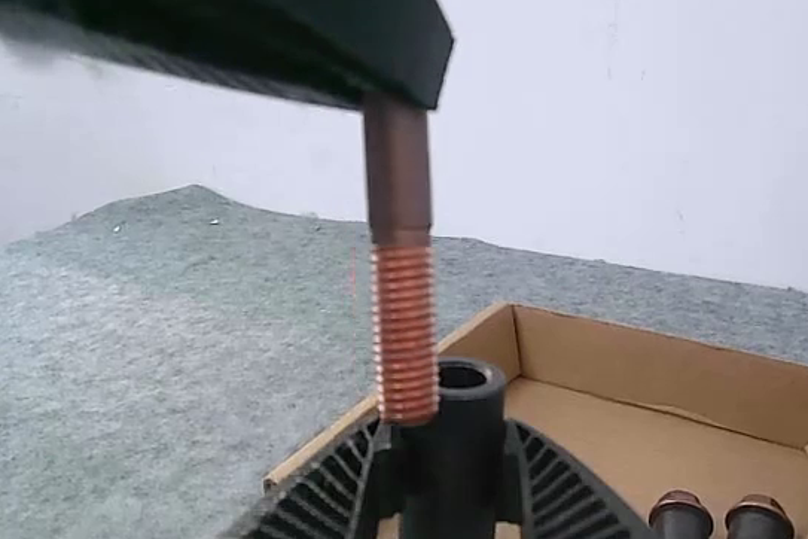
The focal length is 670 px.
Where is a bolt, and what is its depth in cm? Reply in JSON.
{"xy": [401, 297], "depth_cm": 9.6}
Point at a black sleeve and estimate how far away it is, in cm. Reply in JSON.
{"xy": [450, 496], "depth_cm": 10.9}
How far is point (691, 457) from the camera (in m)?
0.264
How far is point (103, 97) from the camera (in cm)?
66.7
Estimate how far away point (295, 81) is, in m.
0.090
